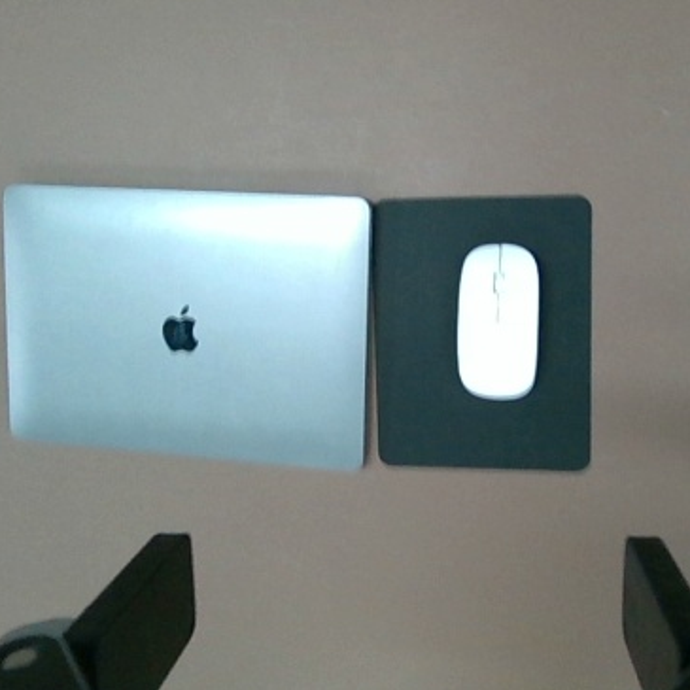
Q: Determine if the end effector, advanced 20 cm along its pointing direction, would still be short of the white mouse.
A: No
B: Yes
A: B: Yes
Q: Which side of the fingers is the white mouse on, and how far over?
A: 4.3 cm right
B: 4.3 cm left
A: A: 4.3 cm right
